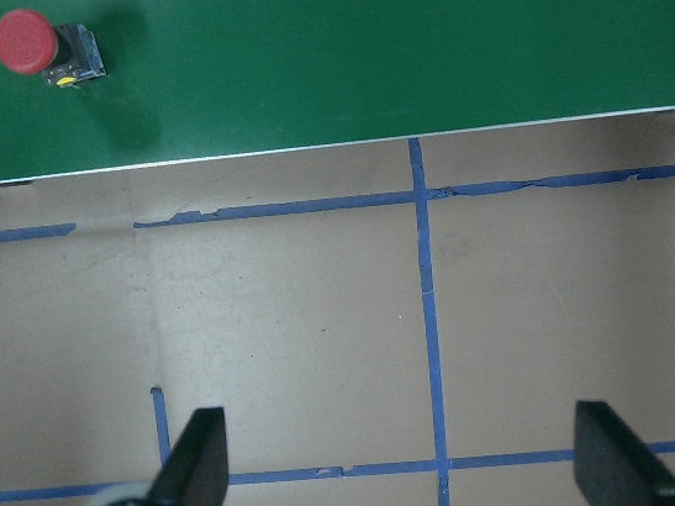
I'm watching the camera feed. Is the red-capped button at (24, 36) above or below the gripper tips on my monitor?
above
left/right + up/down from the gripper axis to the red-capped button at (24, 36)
left 0.218 meters; up 0.143 meters
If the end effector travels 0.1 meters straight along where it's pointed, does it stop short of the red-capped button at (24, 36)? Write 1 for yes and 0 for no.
1
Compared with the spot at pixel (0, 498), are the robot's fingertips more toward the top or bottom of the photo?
top
